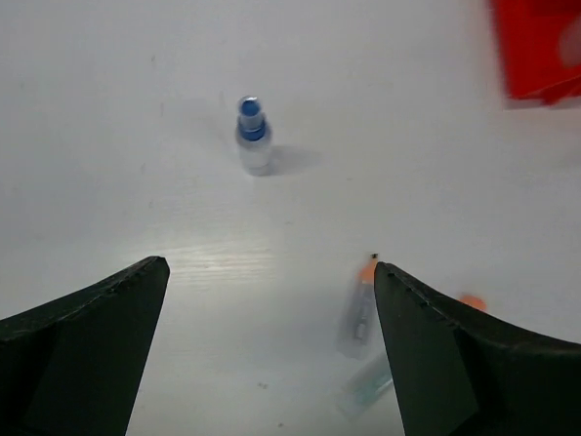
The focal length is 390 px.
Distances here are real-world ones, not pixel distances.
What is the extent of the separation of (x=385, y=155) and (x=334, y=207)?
0.078 metres

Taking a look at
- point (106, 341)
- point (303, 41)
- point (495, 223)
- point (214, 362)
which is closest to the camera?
point (106, 341)

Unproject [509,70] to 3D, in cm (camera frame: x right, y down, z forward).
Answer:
(23.1, -15.6, 40.8)

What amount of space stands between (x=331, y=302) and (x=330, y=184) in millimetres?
120

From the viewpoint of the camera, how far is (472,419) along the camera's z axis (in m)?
0.072

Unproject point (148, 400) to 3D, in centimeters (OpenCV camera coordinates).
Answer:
(-13.5, 17.4, 35.7)

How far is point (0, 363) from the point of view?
6.3 centimetres

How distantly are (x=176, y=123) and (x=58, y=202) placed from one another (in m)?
0.145

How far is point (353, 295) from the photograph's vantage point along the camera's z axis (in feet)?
1.250

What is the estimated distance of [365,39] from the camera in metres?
0.429

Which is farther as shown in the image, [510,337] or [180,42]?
[180,42]

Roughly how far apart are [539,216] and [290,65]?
1.013 feet

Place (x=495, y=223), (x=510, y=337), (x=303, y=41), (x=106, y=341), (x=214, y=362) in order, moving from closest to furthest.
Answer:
(x=510, y=337)
(x=106, y=341)
(x=214, y=362)
(x=495, y=223)
(x=303, y=41)

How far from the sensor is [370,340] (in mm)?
374

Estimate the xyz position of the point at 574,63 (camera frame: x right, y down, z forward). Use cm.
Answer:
(30.5, -16.5, 41.5)

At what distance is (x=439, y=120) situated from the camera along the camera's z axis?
0.416 meters

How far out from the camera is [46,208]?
38.3 centimetres

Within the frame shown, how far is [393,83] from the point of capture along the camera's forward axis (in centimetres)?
42.1

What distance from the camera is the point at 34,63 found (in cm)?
40.9

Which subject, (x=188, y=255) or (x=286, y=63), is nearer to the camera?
(x=188, y=255)

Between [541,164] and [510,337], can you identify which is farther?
[541,164]

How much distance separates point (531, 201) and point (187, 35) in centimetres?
41.1
